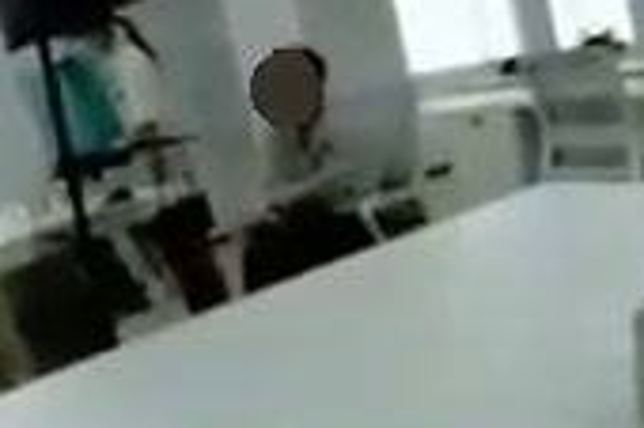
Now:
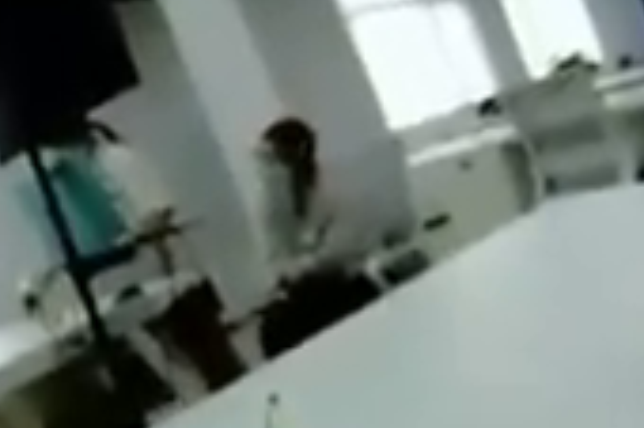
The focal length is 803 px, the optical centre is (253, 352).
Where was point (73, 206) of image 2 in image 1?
[74, 103]
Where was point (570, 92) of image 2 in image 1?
[593, 69]
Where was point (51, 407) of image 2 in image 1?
[24, 297]
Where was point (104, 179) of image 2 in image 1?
[108, 81]
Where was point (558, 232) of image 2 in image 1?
[551, 221]
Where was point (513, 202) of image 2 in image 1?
[517, 167]
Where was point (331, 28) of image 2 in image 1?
out of view
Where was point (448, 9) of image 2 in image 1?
out of view
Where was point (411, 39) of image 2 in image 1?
out of view
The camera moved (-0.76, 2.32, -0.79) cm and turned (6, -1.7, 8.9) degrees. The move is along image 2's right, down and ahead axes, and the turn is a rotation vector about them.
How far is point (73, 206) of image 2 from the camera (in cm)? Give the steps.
Match in image 1: (74, 103)
Lens distortion: too large to triangulate
Depth by eye ≈ 189.2 cm
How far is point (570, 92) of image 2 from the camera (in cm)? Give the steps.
Match in image 1: (593, 69)
Lens distortion: too large to triangulate
Depth by eye ≈ 271.5 cm
